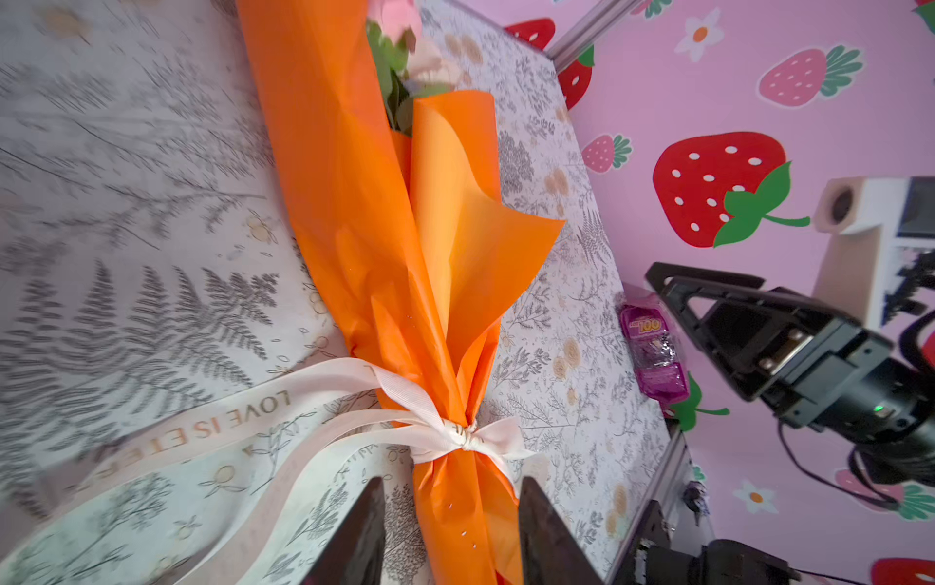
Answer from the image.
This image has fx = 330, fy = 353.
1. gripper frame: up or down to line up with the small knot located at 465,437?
down
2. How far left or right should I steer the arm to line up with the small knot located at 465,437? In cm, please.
right by 1.0 cm
